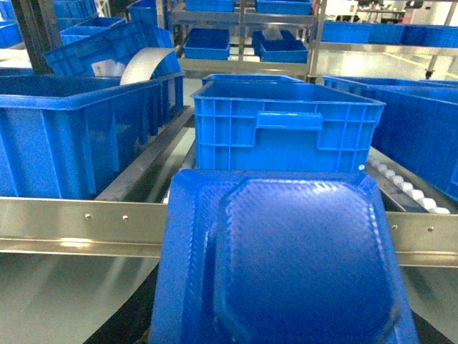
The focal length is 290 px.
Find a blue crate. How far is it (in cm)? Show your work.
Position in the image: (255, 125)
Edge pixels: (195, 124), (374, 127)
Size in pixels = sqrt((374 - 195)**2 + (127 - 124)**2) = 179 px
Real size ~ 29.7 cm
Depth = focal length * real size / size in pixels = 290 * 29.7 / 179 = 48.1 cm
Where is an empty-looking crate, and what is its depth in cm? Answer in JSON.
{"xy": [72, 132], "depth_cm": 40.2}
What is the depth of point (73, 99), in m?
0.373
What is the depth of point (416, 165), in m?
0.622
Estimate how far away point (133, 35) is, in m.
0.821
